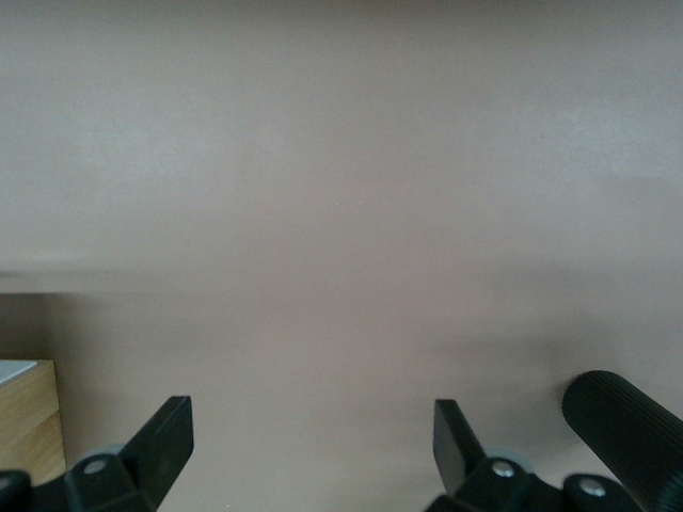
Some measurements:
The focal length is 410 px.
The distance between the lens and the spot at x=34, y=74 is 51.0 centimeters.
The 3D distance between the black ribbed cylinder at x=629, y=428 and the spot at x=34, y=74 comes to 80.5 centimeters.
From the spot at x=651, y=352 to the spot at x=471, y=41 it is 46.3 centimeters.
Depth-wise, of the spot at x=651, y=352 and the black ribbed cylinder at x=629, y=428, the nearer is the black ribbed cylinder at x=629, y=428.
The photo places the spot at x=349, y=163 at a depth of 51.4 centimeters.
